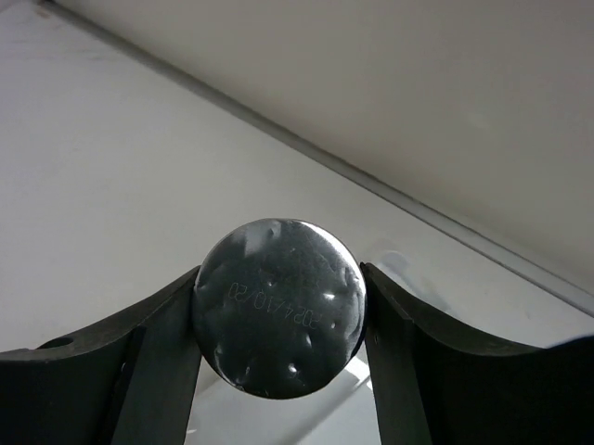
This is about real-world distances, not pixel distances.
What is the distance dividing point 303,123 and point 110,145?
0.806ft

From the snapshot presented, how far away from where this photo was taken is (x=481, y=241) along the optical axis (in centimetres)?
41.6

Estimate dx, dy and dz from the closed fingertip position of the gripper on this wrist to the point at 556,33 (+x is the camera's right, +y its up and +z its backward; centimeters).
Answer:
(17.0, 14.2, -8.3)

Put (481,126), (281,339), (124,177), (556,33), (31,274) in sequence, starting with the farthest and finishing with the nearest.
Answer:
(124,177)
(31,274)
(481,126)
(556,33)
(281,339)

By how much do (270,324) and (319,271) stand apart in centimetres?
2.2

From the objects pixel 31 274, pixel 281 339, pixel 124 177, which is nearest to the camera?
pixel 281 339

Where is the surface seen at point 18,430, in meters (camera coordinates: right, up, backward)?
(-0.040, -0.029, -0.052)

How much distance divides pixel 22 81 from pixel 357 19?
48.3 cm

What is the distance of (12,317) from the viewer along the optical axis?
1.210ft

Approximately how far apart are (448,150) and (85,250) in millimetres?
396

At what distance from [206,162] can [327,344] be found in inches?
15.00

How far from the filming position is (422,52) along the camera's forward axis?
294 millimetres

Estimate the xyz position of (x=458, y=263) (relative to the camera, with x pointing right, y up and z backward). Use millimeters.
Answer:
(174, -42, -400)

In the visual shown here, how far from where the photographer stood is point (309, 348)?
0.11m

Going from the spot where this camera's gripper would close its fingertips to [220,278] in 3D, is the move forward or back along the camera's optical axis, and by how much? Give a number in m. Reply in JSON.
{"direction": "back", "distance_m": 0.034}

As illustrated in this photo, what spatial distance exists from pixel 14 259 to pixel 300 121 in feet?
1.18

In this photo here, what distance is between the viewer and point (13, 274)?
1.272ft

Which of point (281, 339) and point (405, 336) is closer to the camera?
point (405, 336)

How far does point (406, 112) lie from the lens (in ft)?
1.15

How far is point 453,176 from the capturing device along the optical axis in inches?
14.90

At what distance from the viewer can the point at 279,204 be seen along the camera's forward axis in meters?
0.43

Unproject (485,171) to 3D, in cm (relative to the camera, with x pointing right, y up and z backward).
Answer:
(17.9, 5.1, -34.9)

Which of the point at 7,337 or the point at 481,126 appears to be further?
the point at 7,337

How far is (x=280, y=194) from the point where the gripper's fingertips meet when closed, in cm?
29.0

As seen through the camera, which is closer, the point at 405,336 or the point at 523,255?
the point at 405,336

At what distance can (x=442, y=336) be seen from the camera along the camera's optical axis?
0.07m

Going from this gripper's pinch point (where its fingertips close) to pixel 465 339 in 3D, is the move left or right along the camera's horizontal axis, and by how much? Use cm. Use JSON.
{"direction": "right", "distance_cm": 3.8}
